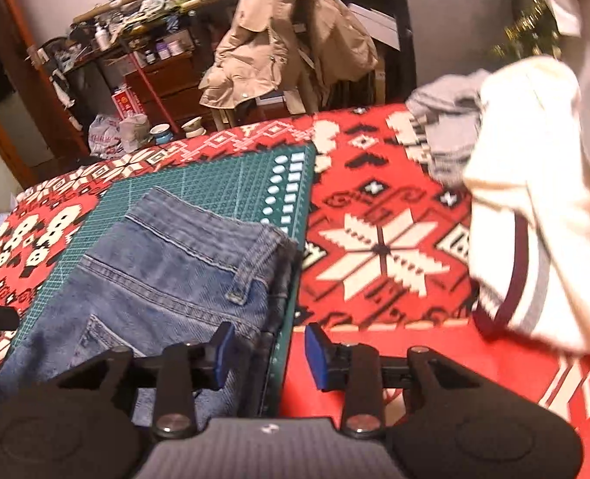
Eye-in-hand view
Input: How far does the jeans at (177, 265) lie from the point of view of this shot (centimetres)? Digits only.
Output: 22.0
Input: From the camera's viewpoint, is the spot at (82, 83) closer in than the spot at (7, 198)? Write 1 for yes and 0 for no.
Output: 0
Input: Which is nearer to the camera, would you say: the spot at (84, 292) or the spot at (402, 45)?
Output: spot at (84, 292)
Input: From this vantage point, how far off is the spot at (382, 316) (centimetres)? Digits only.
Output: 18.7
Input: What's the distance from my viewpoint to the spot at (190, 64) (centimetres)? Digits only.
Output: 148.3
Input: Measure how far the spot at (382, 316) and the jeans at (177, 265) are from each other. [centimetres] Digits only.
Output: 14.4
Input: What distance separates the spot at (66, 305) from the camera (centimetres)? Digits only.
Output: 21.6
